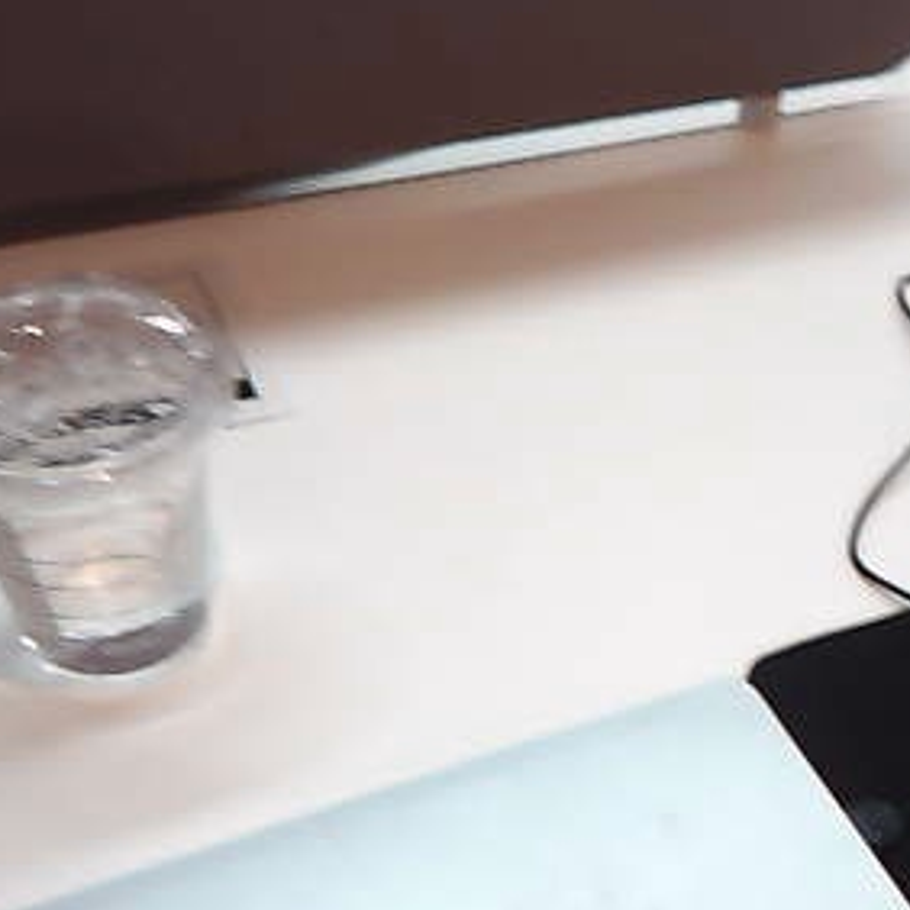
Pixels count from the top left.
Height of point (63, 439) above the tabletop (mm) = 105
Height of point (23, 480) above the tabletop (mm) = 103
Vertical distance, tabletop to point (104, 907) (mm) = 19
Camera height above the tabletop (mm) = 386
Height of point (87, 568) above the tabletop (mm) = 60
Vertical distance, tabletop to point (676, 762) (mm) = 19
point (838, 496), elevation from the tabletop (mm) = 0
